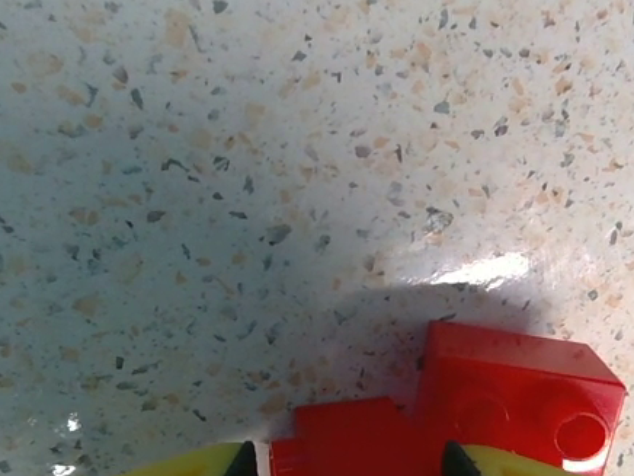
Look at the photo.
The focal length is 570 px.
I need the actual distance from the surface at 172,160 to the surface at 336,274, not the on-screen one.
approx 3.5 centimeters
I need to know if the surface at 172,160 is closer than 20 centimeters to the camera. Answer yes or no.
yes
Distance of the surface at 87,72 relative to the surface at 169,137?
I get 1.5 centimeters.
